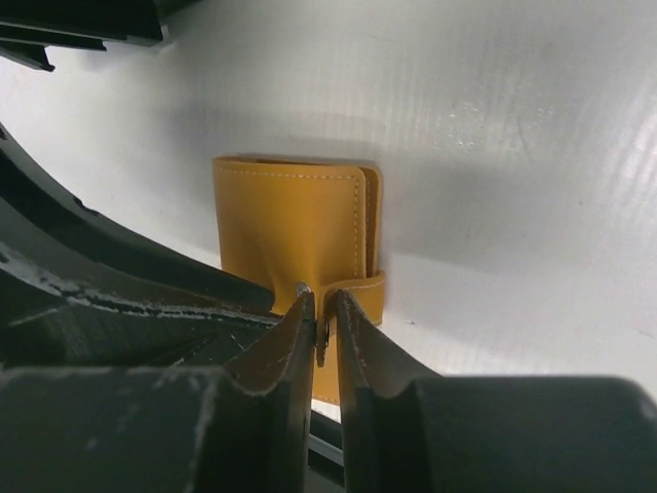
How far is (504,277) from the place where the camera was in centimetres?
14.4

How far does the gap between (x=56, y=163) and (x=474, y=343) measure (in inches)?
10.39

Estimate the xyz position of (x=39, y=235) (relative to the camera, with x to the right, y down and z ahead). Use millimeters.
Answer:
(-70, -4, 99)

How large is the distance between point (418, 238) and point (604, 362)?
7.5cm

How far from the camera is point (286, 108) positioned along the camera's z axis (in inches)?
6.61

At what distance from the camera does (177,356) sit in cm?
13.5

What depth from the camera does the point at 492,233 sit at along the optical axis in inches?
5.58

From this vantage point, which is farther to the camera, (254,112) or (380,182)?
(254,112)

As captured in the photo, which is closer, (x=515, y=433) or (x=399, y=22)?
(x=515, y=433)

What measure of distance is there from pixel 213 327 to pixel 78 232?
53 millimetres

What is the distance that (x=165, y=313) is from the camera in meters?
0.127

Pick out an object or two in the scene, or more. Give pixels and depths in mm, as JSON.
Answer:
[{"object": "wallet", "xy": [282, 220], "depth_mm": 166}]

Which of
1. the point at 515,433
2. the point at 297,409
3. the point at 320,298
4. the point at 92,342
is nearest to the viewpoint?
the point at 515,433

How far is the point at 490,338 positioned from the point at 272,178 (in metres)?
0.105

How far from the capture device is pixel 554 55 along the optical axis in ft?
0.387

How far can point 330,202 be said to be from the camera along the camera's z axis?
6.21 inches

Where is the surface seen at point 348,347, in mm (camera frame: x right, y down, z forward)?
(5, 22, 95)

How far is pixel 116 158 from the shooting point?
0.760ft
